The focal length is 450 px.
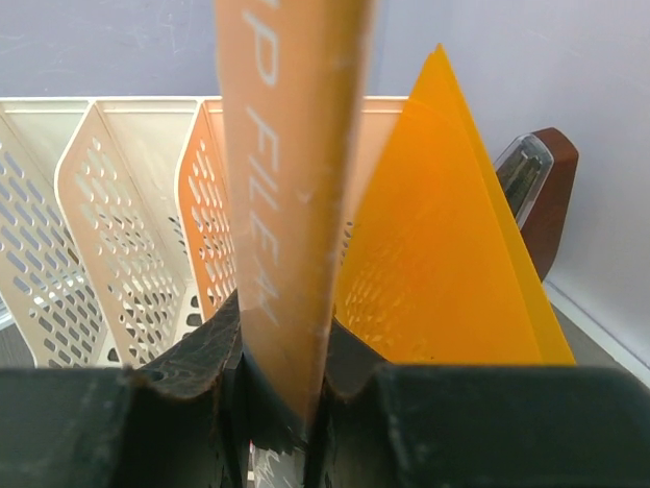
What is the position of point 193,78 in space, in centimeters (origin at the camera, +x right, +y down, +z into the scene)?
(-15.8, -19.8, 52.6)

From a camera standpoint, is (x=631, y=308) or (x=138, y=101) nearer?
(x=138, y=101)

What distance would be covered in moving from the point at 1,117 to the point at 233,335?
333 millimetres

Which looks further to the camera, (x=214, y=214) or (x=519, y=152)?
(x=519, y=152)

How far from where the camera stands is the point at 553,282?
0.54 m

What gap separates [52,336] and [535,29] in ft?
1.69

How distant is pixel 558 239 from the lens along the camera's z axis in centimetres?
46.4

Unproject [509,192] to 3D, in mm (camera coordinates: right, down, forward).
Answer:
(166, -47, 424)

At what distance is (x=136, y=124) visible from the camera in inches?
12.88

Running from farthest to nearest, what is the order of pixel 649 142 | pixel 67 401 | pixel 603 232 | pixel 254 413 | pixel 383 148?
1. pixel 603 232
2. pixel 649 142
3. pixel 383 148
4. pixel 254 413
5. pixel 67 401

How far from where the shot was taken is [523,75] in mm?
445

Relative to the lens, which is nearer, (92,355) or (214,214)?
(214,214)

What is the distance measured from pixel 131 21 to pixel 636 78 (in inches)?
17.84

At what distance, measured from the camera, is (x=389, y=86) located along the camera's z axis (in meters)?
0.62

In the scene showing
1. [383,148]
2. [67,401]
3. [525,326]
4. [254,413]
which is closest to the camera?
[67,401]

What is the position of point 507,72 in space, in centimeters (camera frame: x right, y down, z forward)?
(17.8, -16.8, 45.7)

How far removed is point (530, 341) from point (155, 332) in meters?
0.35

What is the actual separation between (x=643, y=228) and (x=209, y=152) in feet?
1.26

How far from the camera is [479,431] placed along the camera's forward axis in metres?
0.03

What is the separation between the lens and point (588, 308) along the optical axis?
0.52m

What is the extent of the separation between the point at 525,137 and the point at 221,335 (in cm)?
36.9

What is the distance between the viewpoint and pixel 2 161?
0.32m

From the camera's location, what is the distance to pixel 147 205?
401 mm
